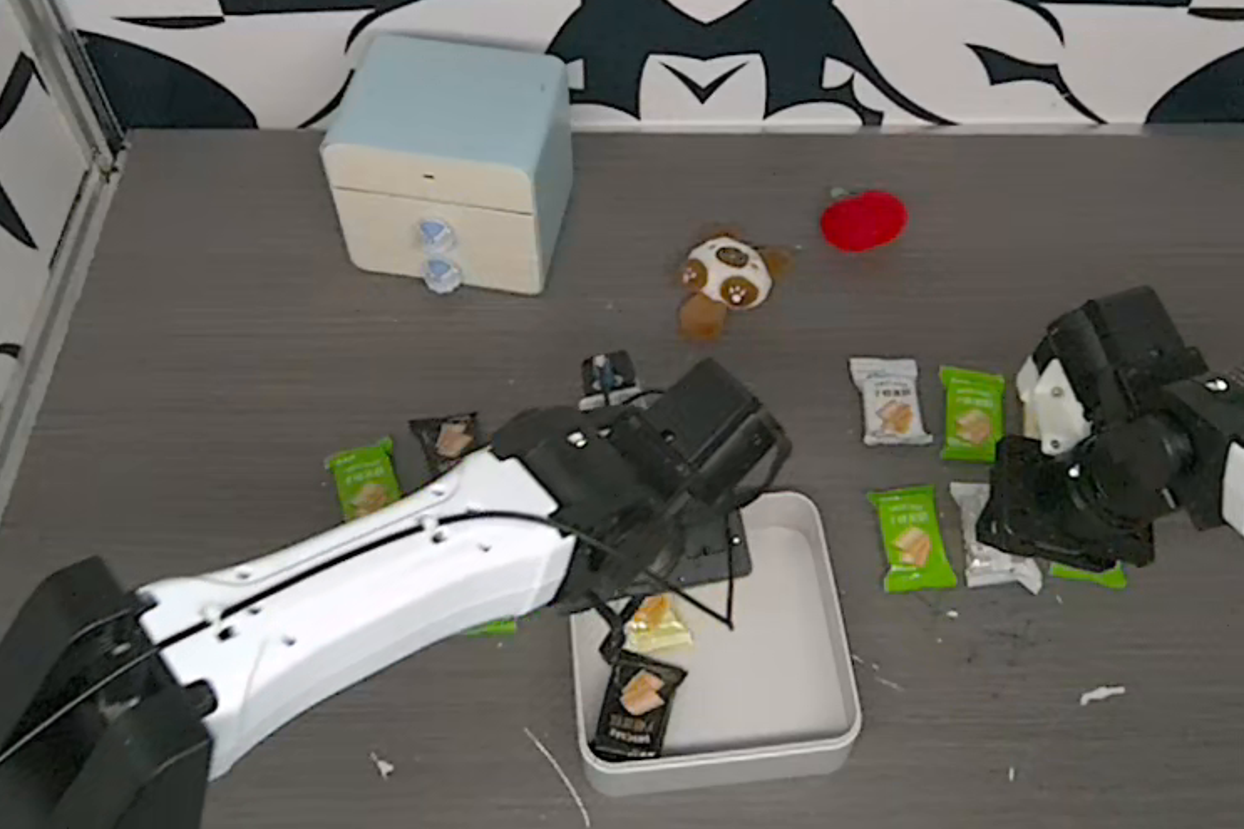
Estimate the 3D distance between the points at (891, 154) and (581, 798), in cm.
67.8
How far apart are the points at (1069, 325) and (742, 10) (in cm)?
53.5
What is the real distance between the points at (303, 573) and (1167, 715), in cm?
65.4
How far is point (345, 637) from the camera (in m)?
0.483
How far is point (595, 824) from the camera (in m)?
0.835
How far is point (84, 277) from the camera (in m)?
1.135
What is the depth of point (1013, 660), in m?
0.903
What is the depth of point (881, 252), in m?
1.134
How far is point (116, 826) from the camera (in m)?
0.418
